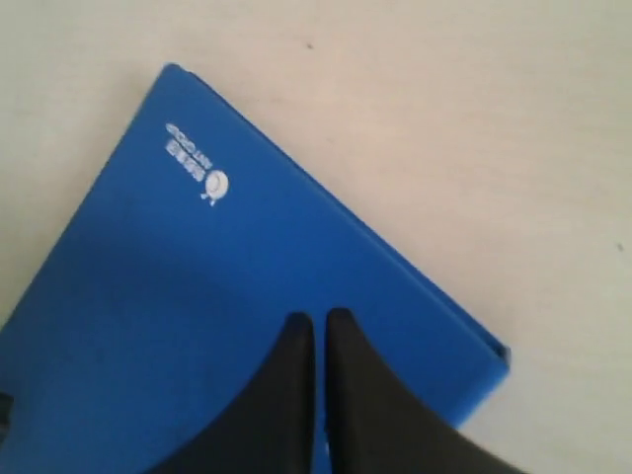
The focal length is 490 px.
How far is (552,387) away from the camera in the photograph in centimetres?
13.7

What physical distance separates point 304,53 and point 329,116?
0.026 metres

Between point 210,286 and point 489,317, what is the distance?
8.8cm

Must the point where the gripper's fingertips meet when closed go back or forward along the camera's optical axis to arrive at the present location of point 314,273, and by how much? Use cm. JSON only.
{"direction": "forward", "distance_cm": 2.7}

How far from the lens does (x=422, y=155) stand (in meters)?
0.156

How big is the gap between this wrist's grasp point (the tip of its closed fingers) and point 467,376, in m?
0.042

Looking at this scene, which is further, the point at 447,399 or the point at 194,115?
the point at 194,115

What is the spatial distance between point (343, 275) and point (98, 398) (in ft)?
0.350

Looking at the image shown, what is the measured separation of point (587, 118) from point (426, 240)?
5.7 centimetres

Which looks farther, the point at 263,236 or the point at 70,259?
the point at 70,259

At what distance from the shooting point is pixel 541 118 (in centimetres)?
14.4

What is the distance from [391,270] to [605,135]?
0.231ft

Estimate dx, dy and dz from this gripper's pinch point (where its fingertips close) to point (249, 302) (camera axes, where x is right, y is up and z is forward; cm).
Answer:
(-2.0, 0.5, 3.6)

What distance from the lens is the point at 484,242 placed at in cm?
14.7

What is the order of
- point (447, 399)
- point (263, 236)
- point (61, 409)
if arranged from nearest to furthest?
point (447, 399), point (263, 236), point (61, 409)

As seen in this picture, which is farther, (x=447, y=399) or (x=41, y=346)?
(x=41, y=346)

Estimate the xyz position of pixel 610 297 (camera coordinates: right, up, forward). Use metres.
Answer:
(0.080, -0.022, 0.134)

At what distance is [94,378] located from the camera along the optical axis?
181 mm

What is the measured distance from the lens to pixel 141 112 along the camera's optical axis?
0.179 metres

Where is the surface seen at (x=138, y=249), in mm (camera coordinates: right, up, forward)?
(-63, -12, 176)

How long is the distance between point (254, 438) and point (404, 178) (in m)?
0.108

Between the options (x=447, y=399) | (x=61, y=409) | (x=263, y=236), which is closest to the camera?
(x=447, y=399)

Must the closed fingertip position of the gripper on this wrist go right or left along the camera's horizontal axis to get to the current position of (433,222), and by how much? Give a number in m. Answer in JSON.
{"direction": "right", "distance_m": 0.038}

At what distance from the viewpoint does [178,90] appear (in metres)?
0.173

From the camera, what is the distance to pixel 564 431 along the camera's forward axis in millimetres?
136

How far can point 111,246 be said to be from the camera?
0.596ft

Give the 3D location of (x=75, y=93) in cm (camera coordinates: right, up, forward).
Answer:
(-10.7, 5.5, 21.9)
